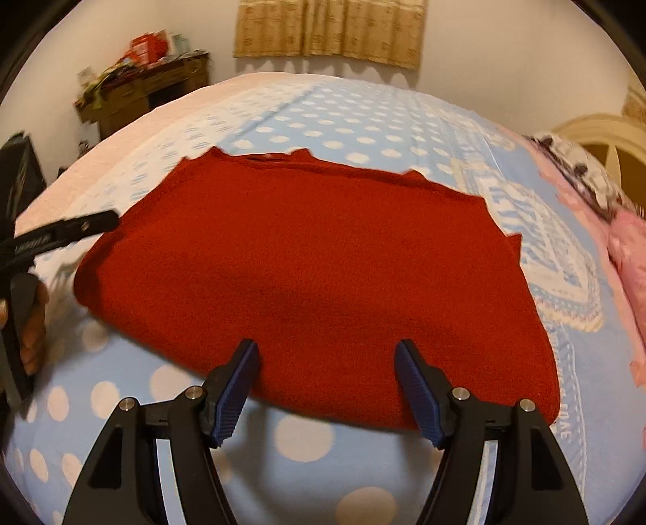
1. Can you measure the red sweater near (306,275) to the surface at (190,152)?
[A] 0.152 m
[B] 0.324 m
B
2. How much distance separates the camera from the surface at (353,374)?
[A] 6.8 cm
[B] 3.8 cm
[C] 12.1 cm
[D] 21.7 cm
C
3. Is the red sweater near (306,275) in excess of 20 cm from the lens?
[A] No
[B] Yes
A
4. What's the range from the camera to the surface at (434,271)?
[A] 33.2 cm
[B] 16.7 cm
B
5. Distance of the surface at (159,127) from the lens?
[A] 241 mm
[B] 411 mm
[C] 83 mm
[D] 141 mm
B
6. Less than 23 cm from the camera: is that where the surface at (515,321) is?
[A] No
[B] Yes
B
